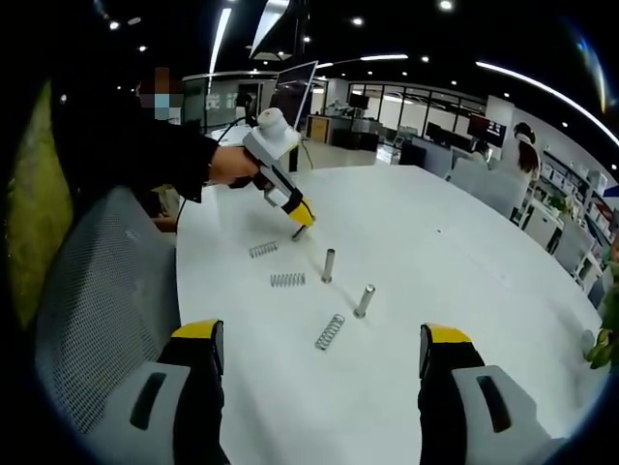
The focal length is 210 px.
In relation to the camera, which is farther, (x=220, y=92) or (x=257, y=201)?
(x=220, y=92)

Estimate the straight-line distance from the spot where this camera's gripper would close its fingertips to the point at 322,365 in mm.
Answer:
118

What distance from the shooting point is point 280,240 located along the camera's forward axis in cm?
38.8

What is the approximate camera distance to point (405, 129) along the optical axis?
4.678 m

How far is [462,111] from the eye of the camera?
3.644 m

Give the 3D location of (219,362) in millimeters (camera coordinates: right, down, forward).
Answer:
(-49, 62, 79)

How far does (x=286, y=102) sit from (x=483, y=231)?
2.587ft

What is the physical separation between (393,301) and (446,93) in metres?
6.136

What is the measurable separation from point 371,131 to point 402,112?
51.54 inches

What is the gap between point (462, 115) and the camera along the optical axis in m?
3.692

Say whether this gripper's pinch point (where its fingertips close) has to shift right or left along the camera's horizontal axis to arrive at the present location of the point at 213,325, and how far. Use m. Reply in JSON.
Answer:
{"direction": "left", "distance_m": 0.061}

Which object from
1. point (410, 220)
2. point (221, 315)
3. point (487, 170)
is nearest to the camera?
point (221, 315)

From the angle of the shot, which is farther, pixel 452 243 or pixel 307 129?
pixel 307 129

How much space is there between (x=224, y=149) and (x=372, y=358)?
1.185ft

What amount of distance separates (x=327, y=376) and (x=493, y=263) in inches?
19.70

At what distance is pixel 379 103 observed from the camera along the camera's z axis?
4935mm

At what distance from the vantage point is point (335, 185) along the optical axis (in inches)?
25.22

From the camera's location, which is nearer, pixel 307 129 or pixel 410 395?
pixel 410 395

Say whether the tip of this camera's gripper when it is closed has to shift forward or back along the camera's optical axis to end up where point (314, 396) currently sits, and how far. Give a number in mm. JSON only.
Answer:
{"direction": "forward", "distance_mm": 47}

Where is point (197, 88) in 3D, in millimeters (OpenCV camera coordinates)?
(-3203, -3935, 3685)

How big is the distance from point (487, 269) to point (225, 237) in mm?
598

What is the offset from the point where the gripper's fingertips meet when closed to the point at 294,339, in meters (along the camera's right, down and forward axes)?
(-0.033, 0.065, 0.105)

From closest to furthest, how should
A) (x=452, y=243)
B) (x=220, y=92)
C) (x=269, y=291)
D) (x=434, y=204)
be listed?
1. (x=269, y=291)
2. (x=452, y=243)
3. (x=434, y=204)
4. (x=220, y=92)

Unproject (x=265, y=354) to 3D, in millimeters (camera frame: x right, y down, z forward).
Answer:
(-62, 139, 209)

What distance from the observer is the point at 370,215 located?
0.503 meters

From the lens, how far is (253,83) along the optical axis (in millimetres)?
4333

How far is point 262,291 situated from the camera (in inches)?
11.29
